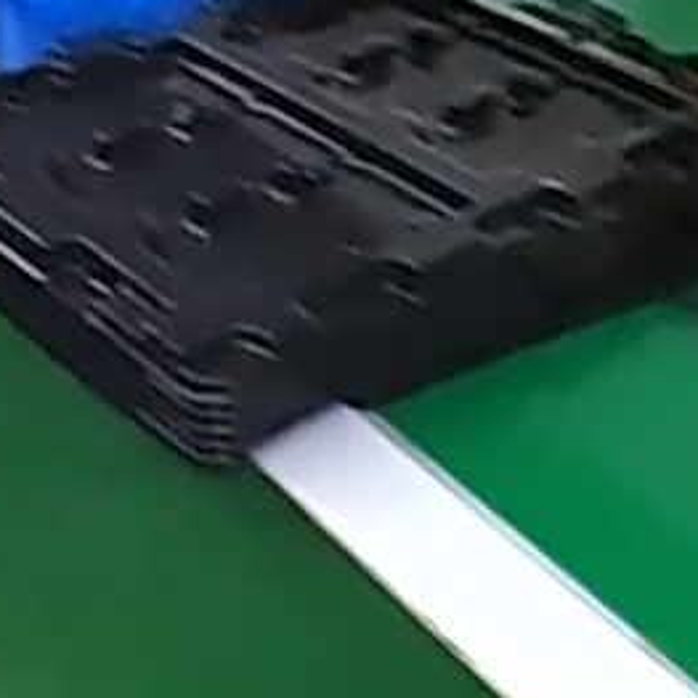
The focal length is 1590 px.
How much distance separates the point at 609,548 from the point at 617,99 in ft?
0.595

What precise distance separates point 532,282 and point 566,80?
12.3cm

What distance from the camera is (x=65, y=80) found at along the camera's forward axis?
2.038 feet

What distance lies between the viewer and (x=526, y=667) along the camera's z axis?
429 millimetres

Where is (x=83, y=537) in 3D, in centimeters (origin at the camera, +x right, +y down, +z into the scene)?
(-7.5, 5.3, 46.1)

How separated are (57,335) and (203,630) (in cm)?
14.9

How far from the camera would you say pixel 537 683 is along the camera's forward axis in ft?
1.396

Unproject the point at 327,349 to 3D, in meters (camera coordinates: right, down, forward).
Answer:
(-0.007, 0.000, 0.510)

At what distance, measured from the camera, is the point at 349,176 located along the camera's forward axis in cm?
57.7

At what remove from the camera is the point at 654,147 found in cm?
55.7

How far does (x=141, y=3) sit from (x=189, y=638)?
0.319m

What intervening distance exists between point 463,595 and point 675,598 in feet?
0.425

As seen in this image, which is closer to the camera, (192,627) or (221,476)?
(192,627)

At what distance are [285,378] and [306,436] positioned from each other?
0.068 feet

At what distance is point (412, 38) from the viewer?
0.651 meters

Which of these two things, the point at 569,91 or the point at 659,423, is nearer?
the point at 659,423

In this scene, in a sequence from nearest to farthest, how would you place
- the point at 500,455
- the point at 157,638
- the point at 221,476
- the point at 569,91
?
1. the point at 157,638
2. the point at 221,476
3. the point at 500,455
4. the point at 569,91

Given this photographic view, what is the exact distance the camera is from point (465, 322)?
53.4cm

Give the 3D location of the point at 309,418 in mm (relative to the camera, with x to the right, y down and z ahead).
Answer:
(-13, 22, 512)

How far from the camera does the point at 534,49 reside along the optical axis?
0.639m

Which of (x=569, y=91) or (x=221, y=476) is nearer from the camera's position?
(x=221, y=476)

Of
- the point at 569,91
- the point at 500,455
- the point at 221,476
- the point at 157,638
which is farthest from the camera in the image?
the point at 569,91

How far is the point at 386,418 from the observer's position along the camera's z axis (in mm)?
522
